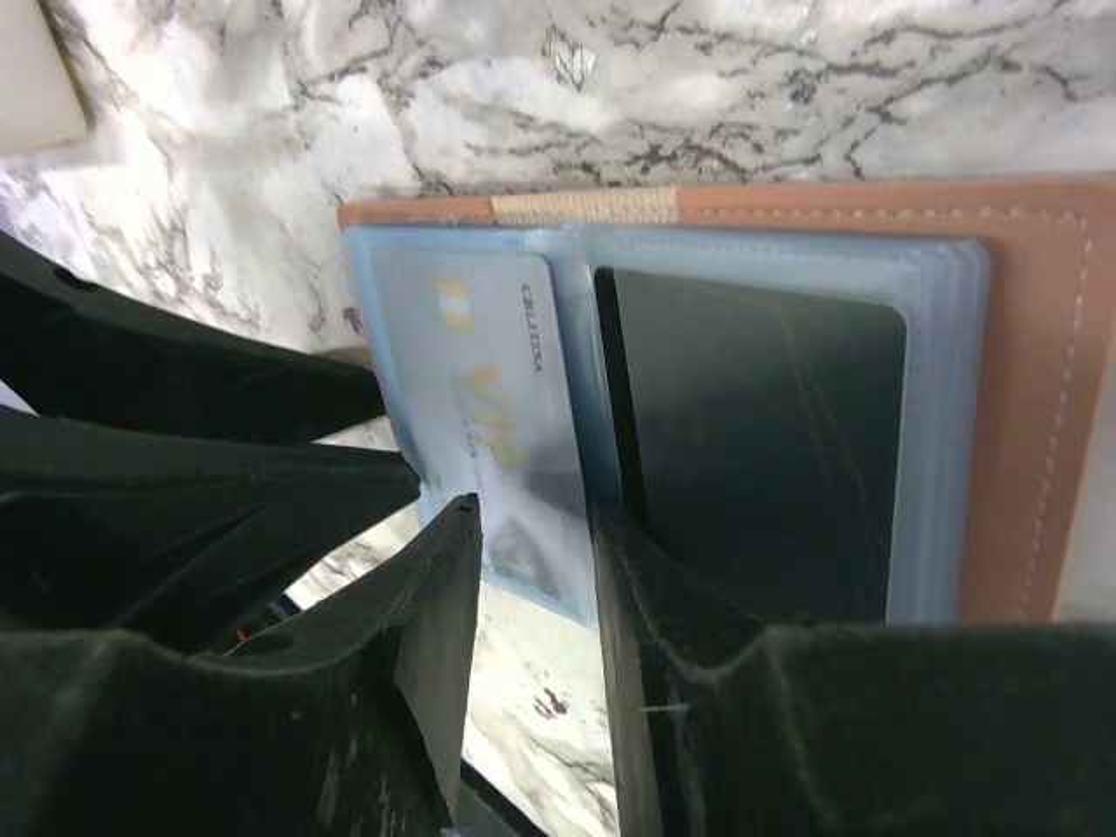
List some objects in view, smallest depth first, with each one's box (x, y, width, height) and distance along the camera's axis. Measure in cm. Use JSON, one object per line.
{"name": "brown leather wallet", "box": [340, 178, 776, 443], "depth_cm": 7.8}
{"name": "black card", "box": [596, 269, 311, 352], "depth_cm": 10.4}

